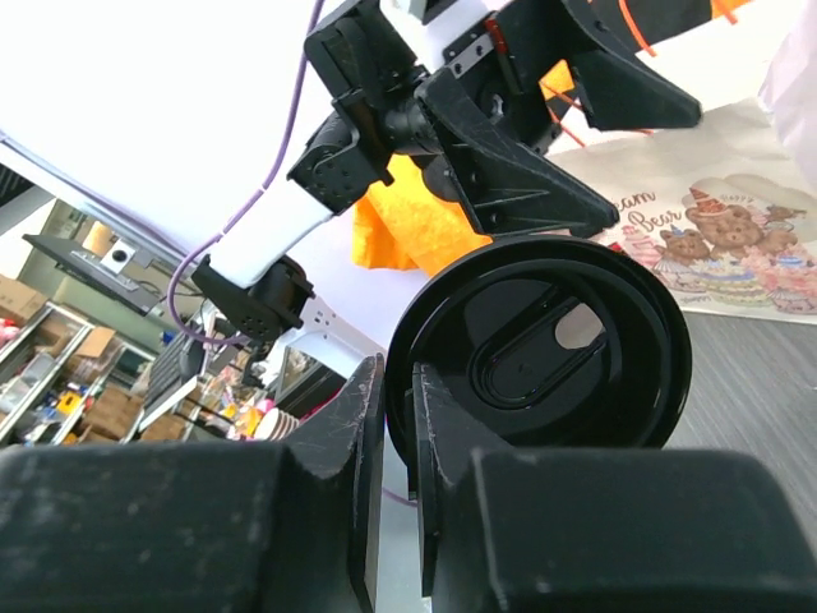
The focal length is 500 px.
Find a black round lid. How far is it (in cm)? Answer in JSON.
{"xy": [483, 325], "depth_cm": 15.1}
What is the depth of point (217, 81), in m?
0.744
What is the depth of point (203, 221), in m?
0.887
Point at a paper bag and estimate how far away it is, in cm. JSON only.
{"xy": [716, 204], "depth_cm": 41.5}
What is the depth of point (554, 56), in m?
0.319
